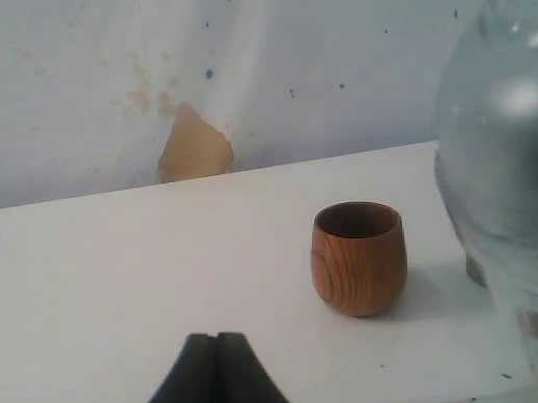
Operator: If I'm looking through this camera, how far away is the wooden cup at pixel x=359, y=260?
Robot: About 378 millimetres.
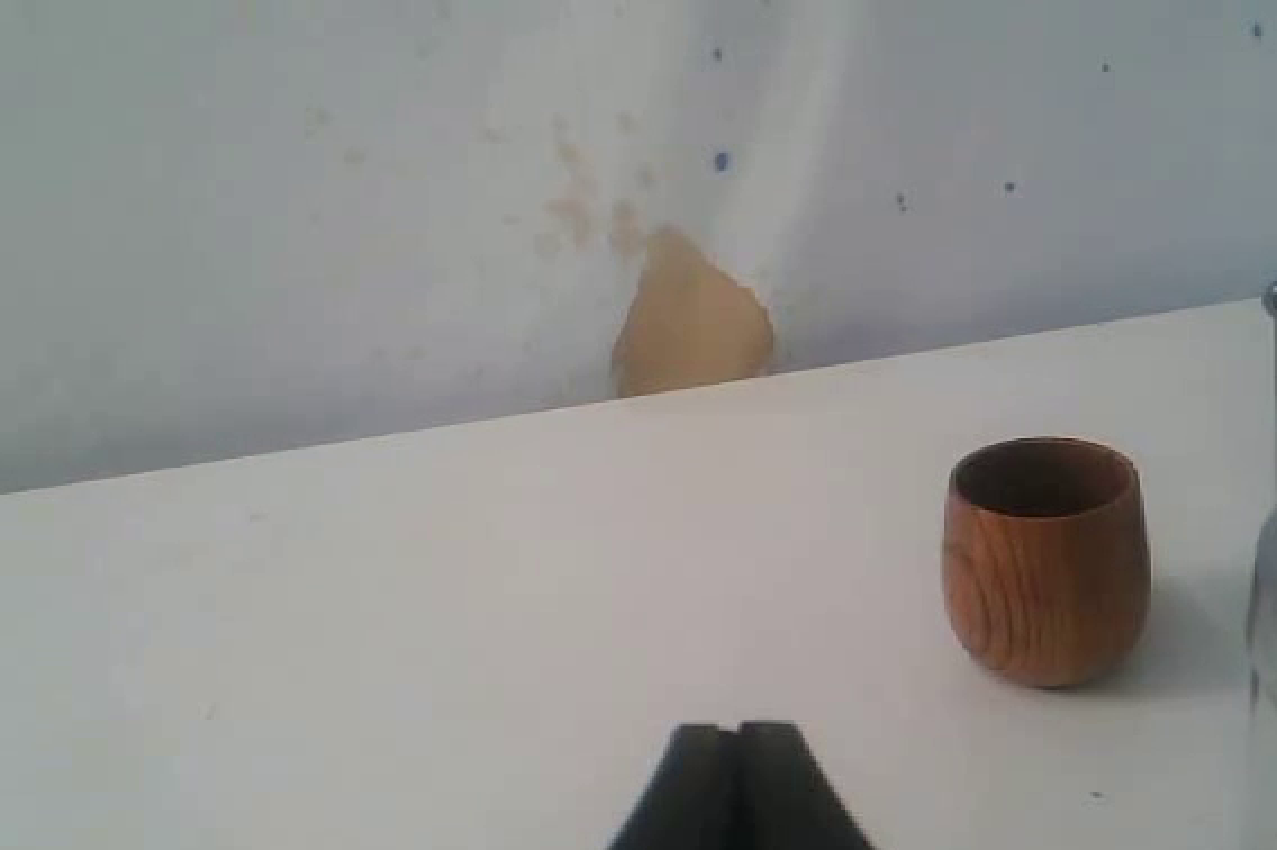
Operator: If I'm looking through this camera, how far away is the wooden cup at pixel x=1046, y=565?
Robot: About 378 millimetres.
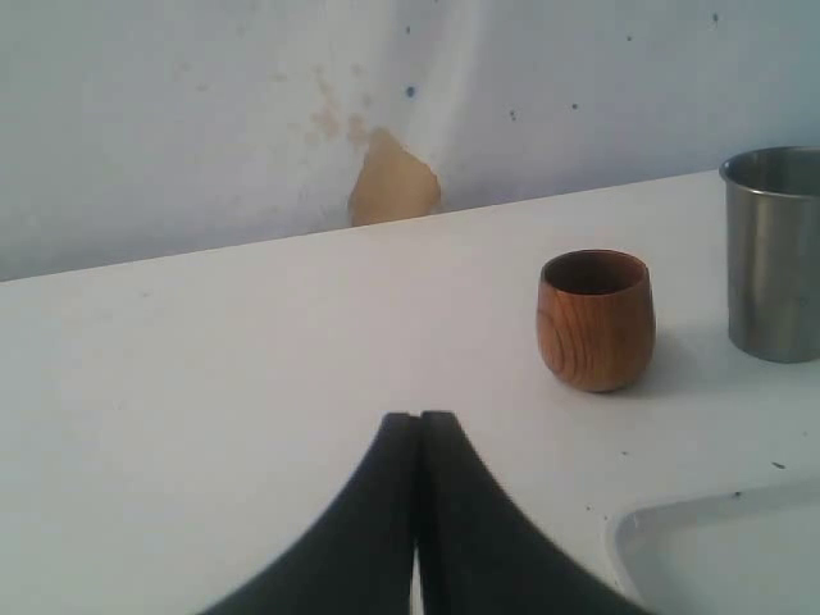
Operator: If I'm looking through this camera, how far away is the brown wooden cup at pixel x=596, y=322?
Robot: About 378 millimetres.
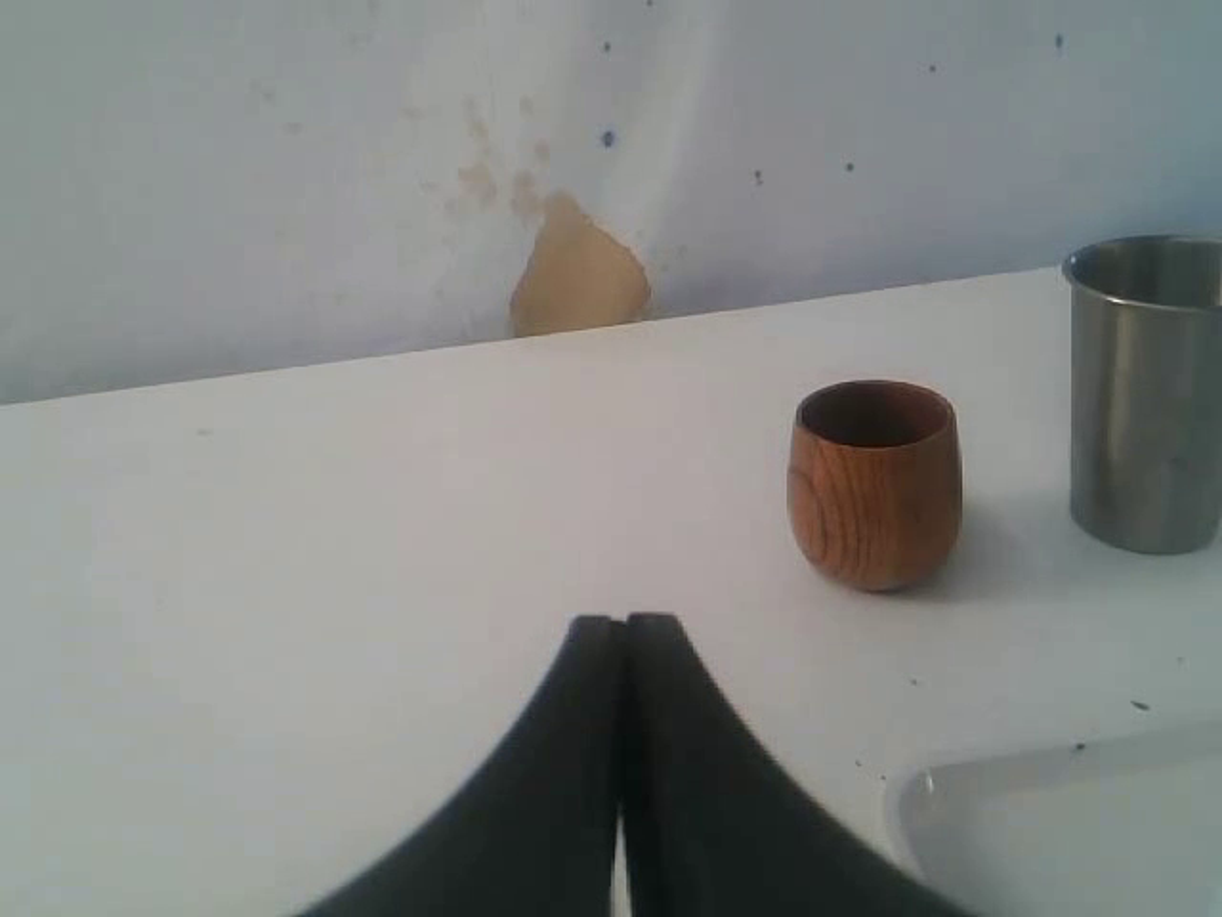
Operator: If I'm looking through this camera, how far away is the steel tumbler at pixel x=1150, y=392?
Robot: About 375 millimetres.
